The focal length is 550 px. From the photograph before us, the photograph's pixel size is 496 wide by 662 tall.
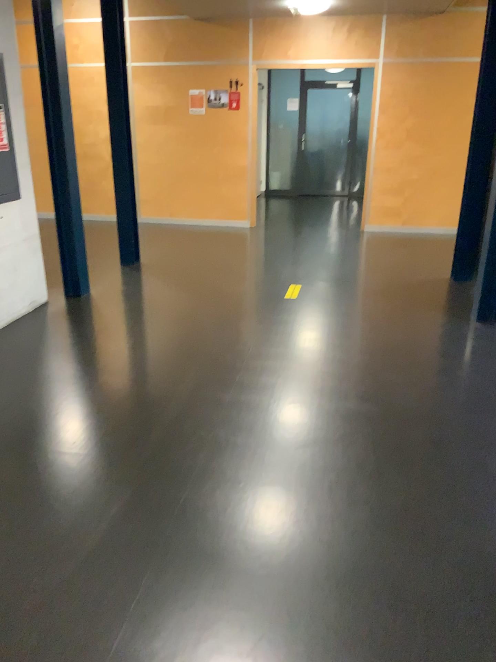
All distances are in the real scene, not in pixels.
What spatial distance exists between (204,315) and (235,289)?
573 mm

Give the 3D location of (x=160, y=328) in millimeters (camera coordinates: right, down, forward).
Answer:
(-613, 33, 3869)

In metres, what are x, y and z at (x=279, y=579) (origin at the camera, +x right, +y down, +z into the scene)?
(0.10, 0.82, 1.76)

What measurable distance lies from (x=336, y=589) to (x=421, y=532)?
44cm

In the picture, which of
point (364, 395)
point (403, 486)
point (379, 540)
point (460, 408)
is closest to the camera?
point (379, 540)

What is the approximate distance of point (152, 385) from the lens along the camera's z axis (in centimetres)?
309

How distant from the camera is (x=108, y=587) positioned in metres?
1.72

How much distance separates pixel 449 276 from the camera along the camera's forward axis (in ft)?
15.5

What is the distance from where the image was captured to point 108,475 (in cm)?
226

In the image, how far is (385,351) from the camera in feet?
11.4

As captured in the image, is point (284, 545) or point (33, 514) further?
point (33, 514)

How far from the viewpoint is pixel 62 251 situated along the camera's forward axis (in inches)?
176

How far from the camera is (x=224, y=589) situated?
1.72 meters

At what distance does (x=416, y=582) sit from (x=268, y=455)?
2.73 ft

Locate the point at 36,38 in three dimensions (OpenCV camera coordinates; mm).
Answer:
(-1510, -2040, 3926)

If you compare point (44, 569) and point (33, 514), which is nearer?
point (44, 569)

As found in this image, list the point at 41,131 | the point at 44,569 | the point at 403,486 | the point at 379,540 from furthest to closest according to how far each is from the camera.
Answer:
the point at 41,131, the point at 403,486, the point at 379,540, the point at 44,569

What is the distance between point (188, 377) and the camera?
3189mm

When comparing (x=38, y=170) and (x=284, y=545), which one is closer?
(x=284, y=545)

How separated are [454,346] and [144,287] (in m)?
2.49

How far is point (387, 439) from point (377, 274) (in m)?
2.67

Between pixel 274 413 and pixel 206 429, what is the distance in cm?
37

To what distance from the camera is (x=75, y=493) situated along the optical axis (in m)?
2.15
